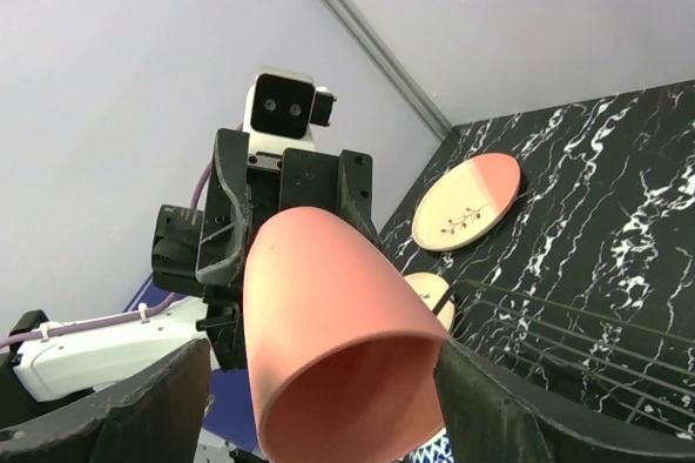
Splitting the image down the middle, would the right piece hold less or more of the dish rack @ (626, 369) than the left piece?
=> More.
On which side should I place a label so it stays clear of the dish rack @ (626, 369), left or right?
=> Left.
